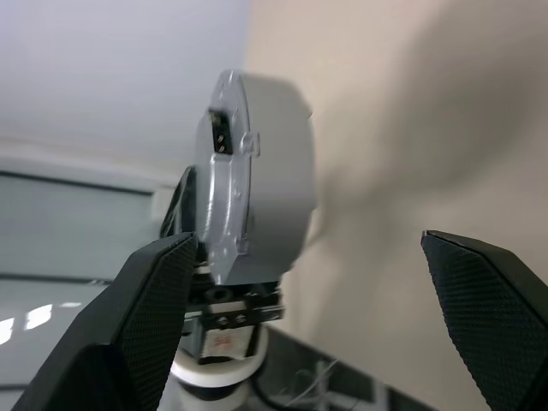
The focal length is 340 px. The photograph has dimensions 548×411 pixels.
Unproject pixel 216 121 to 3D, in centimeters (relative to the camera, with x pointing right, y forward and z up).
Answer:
(-1.8, 11.0, 2.8)

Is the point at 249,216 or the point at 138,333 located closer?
the point at 138,333

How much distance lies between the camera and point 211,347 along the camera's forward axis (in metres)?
0.168

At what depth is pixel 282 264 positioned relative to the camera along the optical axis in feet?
0.342

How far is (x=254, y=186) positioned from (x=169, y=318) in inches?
1.47

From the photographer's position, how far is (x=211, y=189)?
10.5 centimetres

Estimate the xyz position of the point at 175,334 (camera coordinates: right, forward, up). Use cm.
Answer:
(-2.3, 8.1, -3.1)

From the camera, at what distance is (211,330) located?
6.39 inches

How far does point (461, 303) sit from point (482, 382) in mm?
17

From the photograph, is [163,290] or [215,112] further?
[215,112]

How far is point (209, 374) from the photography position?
185 mm

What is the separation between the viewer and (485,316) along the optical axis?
0.073 metres

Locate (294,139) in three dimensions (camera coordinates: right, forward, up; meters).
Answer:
(0.006, 0.090, 0.018)

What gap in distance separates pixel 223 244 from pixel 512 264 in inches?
2.85

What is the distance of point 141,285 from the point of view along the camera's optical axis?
0.067 metres

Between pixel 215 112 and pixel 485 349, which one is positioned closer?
pixel 485 349

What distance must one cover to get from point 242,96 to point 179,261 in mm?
48

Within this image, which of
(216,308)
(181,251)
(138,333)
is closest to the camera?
(138,333)

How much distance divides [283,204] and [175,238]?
3.1 centimetres

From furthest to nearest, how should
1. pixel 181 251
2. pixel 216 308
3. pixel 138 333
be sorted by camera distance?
pixel 216 308, pixel 181 251, pixel 138 333

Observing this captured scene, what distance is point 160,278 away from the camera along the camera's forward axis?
7.3cm

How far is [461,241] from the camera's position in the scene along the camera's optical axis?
86 millimetres
